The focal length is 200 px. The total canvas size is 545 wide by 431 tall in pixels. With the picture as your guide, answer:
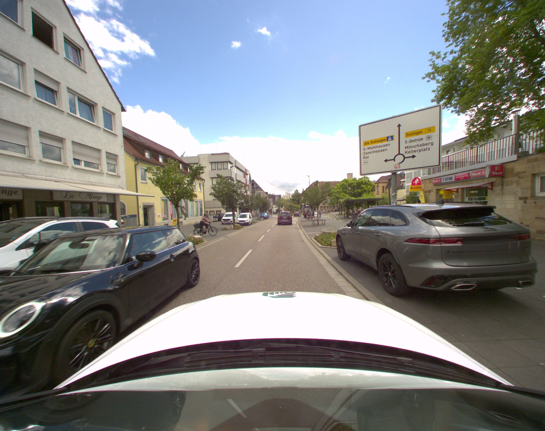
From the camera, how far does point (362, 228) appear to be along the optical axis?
488cm

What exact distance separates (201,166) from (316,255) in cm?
749

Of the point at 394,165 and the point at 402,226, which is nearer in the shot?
the point at 402,226

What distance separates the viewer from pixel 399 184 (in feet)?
206

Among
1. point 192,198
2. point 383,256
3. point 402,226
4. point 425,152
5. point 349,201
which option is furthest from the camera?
point 349,201

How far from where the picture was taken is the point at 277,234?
15.0 meters

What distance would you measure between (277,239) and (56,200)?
11.3m

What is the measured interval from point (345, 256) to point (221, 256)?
176 inches

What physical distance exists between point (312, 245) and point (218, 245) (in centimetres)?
490

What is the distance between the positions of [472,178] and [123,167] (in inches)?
818

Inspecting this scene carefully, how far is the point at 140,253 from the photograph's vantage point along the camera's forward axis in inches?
138

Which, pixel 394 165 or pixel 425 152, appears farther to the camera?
pixel 394 165

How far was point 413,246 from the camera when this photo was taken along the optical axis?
3.25 m

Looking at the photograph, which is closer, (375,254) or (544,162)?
(375,254)

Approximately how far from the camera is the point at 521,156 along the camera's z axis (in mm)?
8253

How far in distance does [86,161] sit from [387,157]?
593 inches

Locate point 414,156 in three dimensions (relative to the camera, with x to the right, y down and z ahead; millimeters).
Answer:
(4796, -1972, 7079)

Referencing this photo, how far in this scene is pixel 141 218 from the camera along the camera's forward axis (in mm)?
21079

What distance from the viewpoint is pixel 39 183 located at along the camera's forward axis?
800cm

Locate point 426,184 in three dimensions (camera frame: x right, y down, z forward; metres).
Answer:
(10.70, -2.12, 14.49)

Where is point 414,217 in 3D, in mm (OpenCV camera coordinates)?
(2292, 55, 3384)

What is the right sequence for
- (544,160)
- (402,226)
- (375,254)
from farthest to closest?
1. (544,160)
2. (375,254)
3. (402,226)

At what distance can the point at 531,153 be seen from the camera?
8149mm
